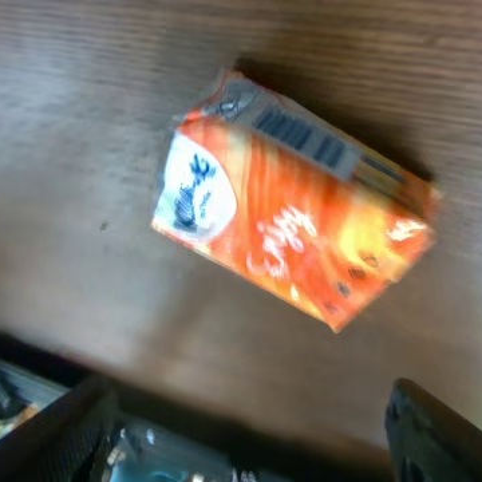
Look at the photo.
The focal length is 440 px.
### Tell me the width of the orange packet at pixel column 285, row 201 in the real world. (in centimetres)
Something like 7.6 cm.

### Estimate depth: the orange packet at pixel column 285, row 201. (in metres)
0.122 m from the camera.

